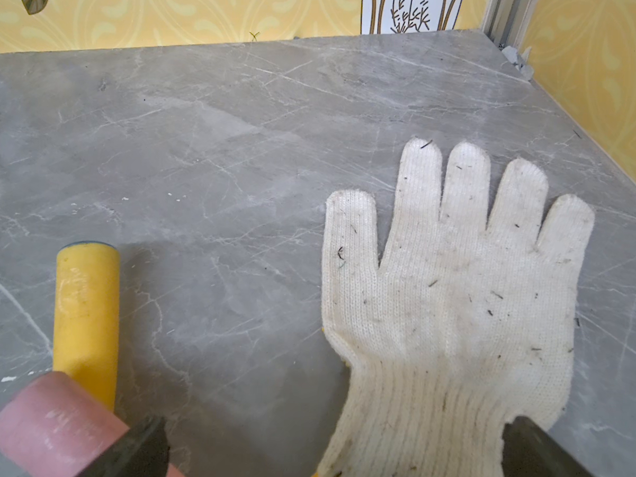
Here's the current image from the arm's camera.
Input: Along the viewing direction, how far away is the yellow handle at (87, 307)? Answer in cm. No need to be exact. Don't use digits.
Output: Sixteen centimetres.
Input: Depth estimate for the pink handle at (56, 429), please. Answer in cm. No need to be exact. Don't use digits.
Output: Twelve centimetres.
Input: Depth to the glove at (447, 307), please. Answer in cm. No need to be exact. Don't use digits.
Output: Eighteen centimetres.
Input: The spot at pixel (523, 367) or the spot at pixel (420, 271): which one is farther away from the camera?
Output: The spot at pixel (420, 271).
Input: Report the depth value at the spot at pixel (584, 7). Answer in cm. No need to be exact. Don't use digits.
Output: Thirty-four centimetres.
